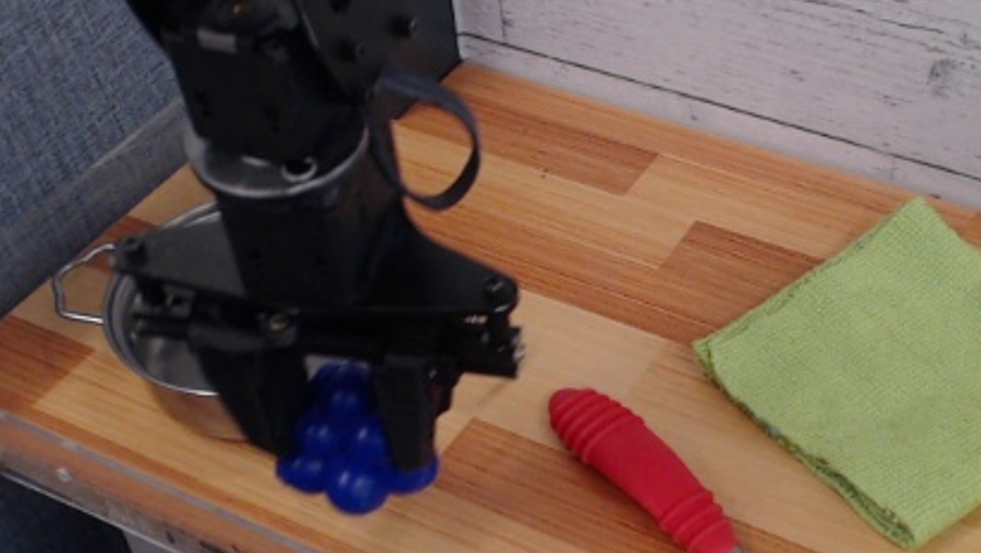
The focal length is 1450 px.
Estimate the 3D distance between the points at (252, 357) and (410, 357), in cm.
4.4
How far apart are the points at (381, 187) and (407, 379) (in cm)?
4.9
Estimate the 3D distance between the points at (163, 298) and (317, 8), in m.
0.123
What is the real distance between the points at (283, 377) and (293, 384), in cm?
0.9
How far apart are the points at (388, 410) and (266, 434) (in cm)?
4.2
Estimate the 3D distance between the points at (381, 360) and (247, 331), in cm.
3.7
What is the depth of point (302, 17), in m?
0.287
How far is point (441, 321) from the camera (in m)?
0.371
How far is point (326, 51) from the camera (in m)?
0.295
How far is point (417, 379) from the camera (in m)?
0.367
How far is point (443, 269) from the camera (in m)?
0.363
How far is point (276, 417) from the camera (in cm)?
40.1
